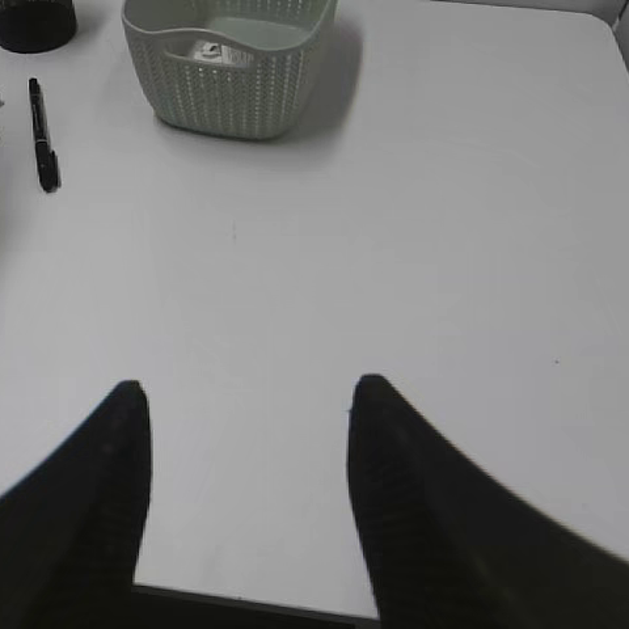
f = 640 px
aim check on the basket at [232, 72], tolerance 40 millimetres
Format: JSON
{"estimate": true}
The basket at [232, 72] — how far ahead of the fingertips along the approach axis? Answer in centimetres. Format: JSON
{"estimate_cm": 38.3}
